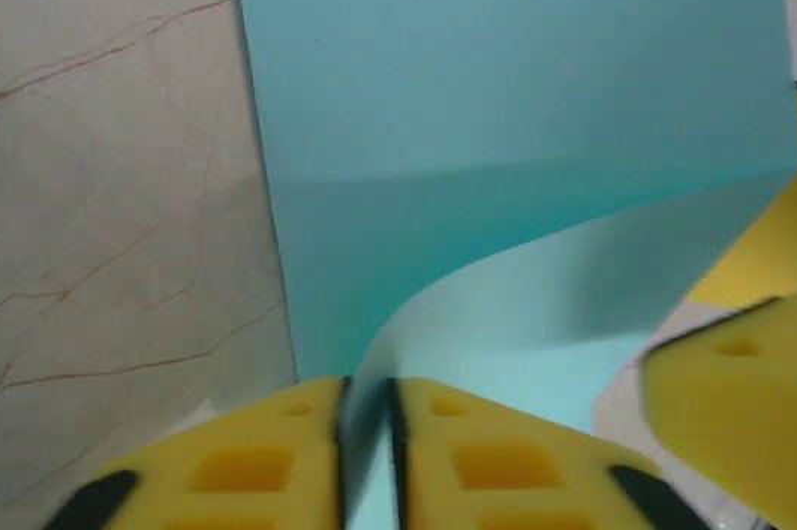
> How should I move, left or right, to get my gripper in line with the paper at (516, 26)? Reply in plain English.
Relative to my fingers, the paper at (516, 26) is on my right.
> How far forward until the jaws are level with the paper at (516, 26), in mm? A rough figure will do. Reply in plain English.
Along the gripper's pointing direction, the paper at (516, 26) lies ahead of the fingertips by 63 mm.
